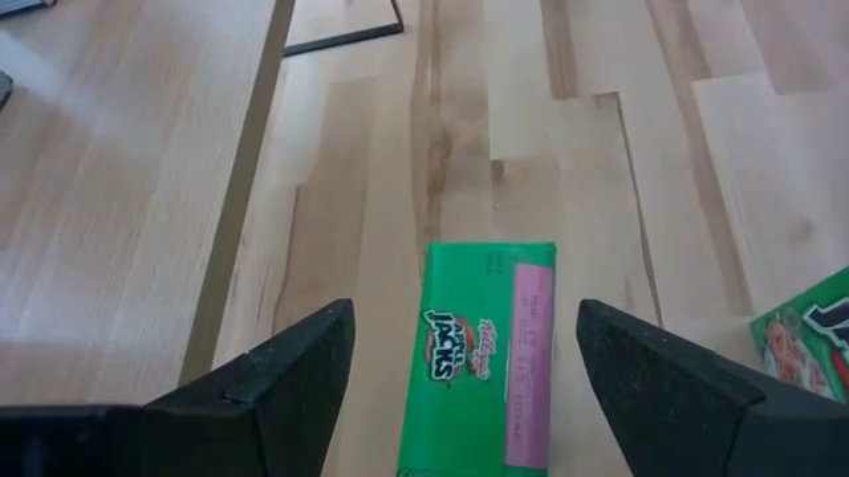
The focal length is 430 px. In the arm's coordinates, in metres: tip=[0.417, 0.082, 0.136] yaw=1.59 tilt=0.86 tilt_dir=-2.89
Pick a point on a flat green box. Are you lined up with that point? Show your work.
Flat green box: at (482, 355)
Going straight down, the gripper lands at: (476, 331)
Error right in the image ≈ 0.001 m
Error up in the image ≈ -0.007 m
Image right, in the arm's axes = (cos(yaw), sin(yaw)) = (cos(1.59), sin(1.59)) = (-0.019, 1.000)
Image up, in the arm's axes = (-sin(yaw), cos(yaw)) = (-1.000, -0.019)
Move = error right × image right + error up × image up = 0.001 × (-0.019, 1.000) + (-0.007) × (-1.000, -0.019) = (0.007, 0.001) m
New position = tip + move = (0.417, 0.082) + (0.007, 0.001) = (0.424, 0.083) m
Distance to move = √(0.007² + 0.001²) = 0.007 m
Lined up (within 0.02 m)? 0.007 < 0.02, so yes
